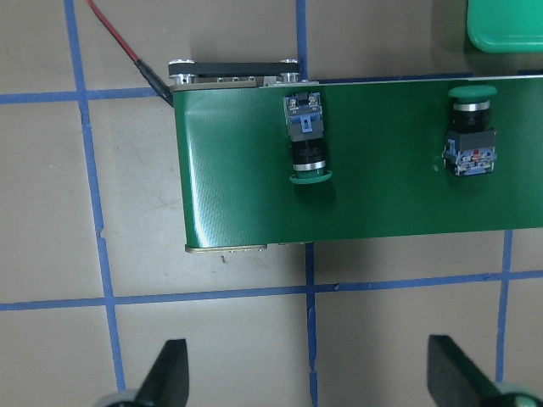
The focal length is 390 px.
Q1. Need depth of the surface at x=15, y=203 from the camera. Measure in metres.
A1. 0.441

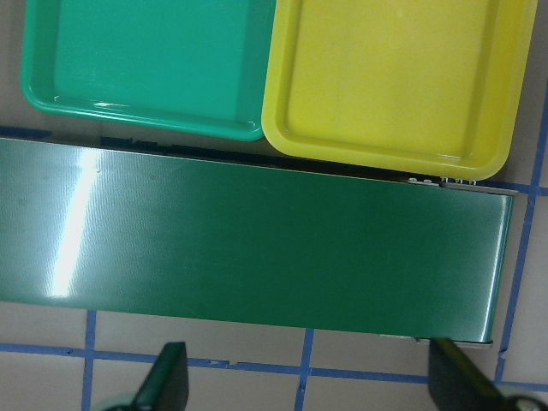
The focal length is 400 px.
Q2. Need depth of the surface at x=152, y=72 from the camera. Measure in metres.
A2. 0.412

